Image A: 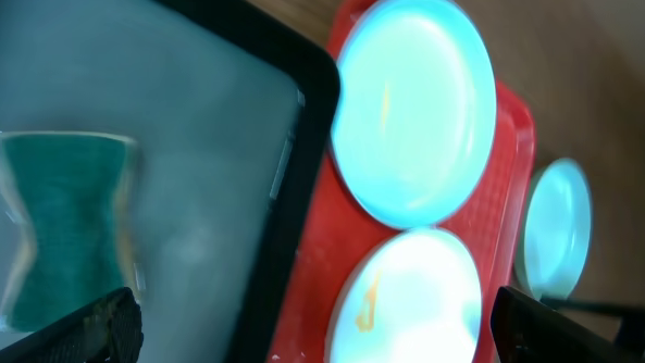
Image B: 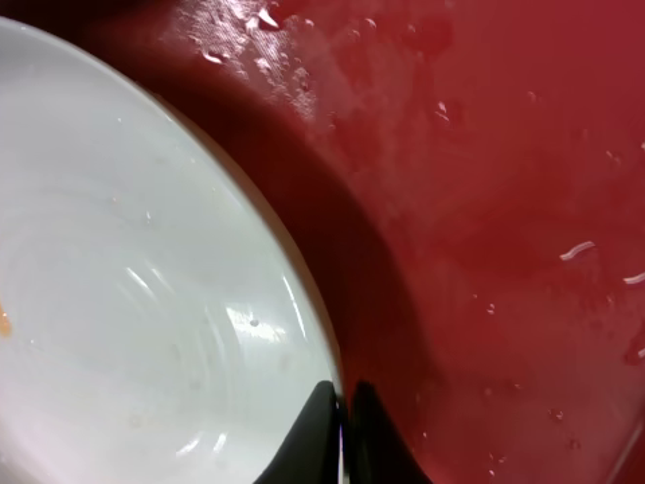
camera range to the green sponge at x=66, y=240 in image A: 17.6 centimetres
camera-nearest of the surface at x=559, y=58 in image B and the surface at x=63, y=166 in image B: the surface at x=559, y=58 in image B
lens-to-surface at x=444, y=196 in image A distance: 32.5 centimetres
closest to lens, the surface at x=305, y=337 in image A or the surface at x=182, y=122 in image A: the surface at x=182, y=122 in image A
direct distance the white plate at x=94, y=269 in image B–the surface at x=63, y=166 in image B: 2.9 centimetres
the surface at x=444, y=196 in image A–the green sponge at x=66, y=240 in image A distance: 28.5 centimetres
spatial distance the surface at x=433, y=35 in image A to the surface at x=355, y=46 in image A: 9.3 centimetres
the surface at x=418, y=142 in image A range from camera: 31.1 centimetres
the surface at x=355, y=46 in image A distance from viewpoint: 25.7 centimetres
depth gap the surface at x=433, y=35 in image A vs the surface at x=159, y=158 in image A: 10.8 centimetres
